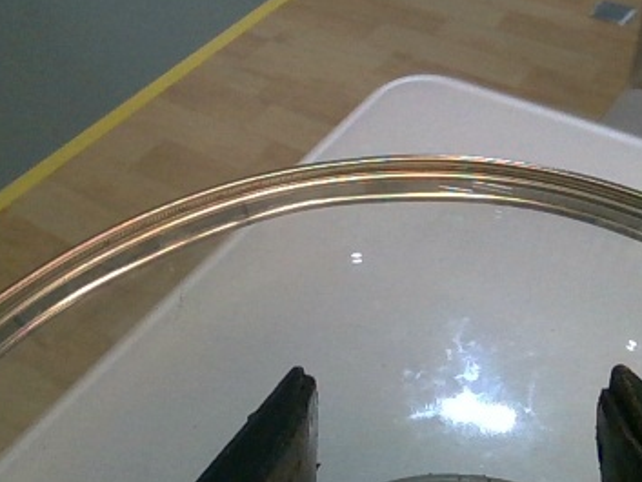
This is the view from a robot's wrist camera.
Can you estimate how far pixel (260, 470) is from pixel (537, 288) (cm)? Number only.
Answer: 11.7
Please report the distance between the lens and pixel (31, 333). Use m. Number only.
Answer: 0.160
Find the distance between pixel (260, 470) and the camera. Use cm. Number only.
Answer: 7.5
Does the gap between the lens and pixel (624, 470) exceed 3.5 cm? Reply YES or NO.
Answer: YES
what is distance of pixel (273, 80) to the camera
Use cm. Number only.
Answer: 201.5
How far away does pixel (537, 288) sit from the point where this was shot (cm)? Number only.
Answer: 17.6
